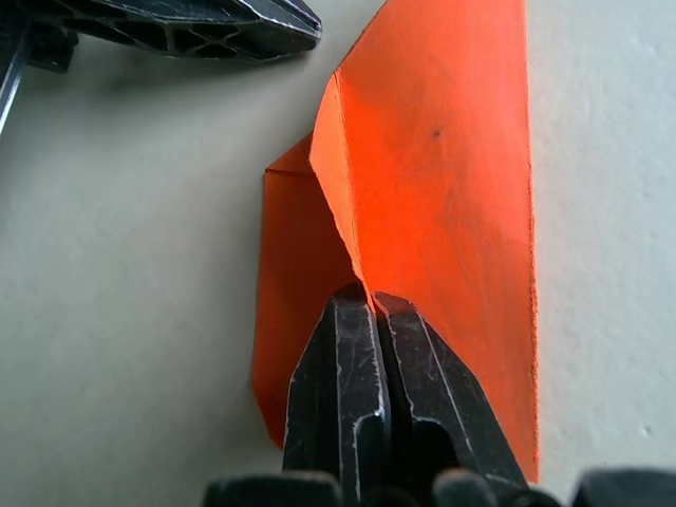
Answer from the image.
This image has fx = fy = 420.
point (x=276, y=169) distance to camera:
5 inches
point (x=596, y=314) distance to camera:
4 inches
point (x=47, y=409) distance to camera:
5 inches
